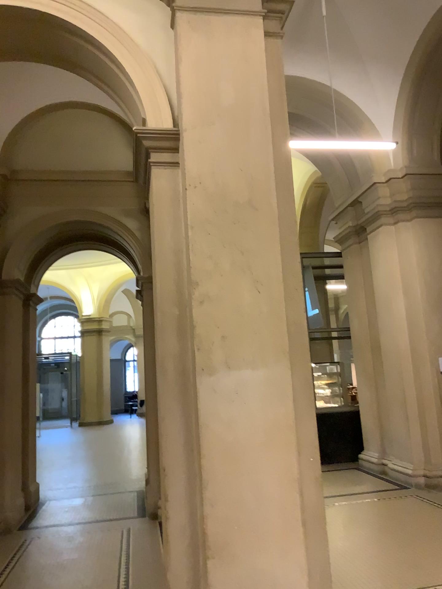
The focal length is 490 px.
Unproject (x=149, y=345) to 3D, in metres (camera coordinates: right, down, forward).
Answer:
(-0.41, 0.34, 2.89)

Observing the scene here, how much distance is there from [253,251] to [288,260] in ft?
0.77

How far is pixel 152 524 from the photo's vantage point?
132 inches

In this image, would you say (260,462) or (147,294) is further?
(147,294)

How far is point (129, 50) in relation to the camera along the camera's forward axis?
3.05 metres

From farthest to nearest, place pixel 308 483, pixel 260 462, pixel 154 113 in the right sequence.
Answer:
pixel 154 113
pixel 308 483
pixel 260 462

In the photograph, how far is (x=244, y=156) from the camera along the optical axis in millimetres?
2912

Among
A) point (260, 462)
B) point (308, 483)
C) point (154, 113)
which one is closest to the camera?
point (260, 462)

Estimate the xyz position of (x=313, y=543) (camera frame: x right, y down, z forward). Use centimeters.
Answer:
(52, 142, 274)

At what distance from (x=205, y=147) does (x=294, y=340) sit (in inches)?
49.3

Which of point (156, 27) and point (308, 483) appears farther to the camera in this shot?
point (156, 27)

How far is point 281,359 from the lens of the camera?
8.96ft

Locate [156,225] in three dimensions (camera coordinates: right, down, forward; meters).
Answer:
(-0.38, -0.38, 2.96)

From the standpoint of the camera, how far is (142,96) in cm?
303

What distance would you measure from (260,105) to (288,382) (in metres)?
1.66

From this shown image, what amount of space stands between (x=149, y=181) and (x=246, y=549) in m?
2.13

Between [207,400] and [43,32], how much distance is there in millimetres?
2581

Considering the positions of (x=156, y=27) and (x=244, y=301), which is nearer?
(x=244, y=301)

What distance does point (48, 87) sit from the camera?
3.52 meters

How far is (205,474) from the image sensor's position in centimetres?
257

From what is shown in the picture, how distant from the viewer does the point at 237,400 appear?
2.63 metres

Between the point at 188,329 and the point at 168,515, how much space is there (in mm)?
1041

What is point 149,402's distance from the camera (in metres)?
2.87
